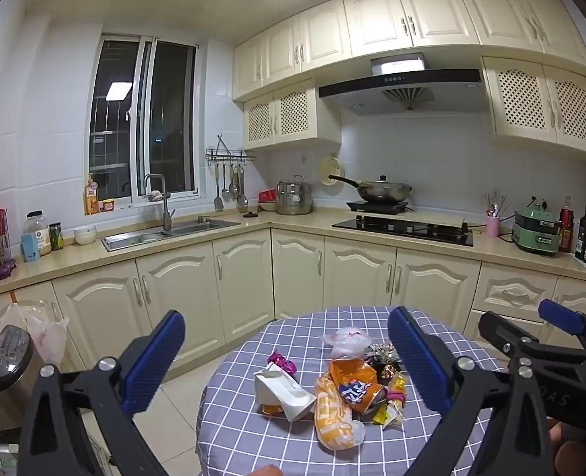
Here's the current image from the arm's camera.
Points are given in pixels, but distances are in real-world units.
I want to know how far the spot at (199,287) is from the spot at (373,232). 0.92 meters.
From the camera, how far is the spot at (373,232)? 1.16 meters.
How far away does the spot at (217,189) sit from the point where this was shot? 1.89 meters.
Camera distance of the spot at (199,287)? 1.22 meters.
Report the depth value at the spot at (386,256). 1.10 meters.
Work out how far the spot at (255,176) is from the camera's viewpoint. 2.13 meters.
